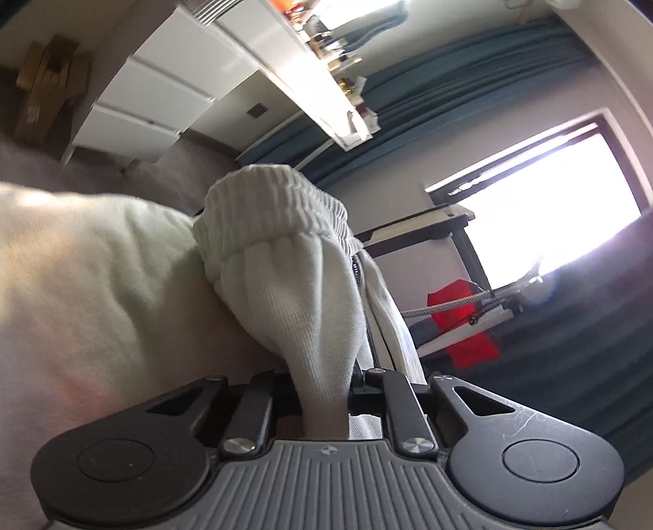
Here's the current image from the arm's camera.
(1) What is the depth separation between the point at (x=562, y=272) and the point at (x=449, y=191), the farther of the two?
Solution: 0.37 m
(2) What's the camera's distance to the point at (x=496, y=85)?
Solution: 1.26 m
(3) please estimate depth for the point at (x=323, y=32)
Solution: 1.03 m
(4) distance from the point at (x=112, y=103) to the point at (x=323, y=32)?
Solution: 0.97 m
